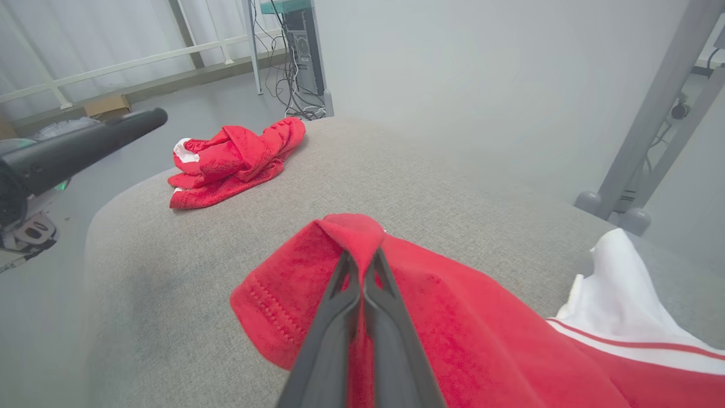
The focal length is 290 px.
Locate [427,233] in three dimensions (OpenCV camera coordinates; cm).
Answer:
(6.3, 2.9, 28.5)

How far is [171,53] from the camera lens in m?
2.134

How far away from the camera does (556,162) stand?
1.811ft

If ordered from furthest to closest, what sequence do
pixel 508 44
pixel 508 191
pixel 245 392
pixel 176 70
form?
1. pixel 176 70
2. pixel 508 44
3. pixel 508 191
4. pixel 245 392

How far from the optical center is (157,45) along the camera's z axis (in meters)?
2.066

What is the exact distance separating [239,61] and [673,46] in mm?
2686

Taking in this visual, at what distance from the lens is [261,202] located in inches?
13.02

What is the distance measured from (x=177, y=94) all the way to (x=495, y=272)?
8.785 ft

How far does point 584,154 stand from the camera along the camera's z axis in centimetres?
50.5

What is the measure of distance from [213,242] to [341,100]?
892 millimetres

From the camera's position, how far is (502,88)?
1.895 feet

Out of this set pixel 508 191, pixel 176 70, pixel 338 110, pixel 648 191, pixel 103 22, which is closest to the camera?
pixel 508 191

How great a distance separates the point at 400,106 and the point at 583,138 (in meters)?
0.465

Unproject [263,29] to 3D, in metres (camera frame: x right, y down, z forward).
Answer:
(-0.736, -1.291, 2.102)

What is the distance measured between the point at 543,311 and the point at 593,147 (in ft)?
1.355

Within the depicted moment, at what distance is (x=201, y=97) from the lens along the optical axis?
2.118 metres

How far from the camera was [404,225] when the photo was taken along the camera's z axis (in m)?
0.295

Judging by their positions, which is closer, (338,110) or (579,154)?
(579,154)

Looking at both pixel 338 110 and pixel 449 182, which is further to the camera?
pixel 338 110

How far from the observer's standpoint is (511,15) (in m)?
0.509

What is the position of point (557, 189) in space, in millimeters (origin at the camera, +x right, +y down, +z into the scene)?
(383, -27, 571)

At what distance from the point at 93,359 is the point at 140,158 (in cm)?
165.1
